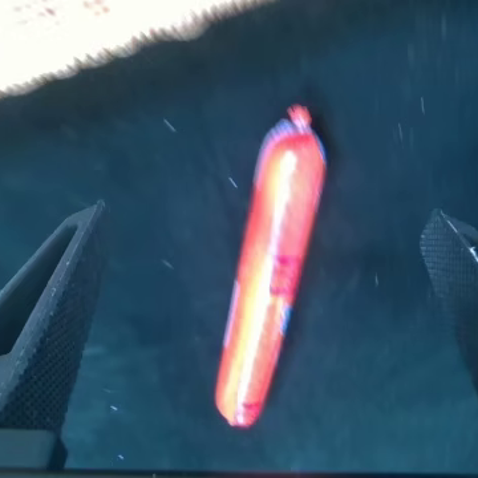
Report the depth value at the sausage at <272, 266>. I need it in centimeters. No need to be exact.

roughly 20 cm

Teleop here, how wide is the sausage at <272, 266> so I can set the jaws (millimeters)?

roughly 29 mm

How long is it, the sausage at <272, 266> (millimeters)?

roughly 169 mm

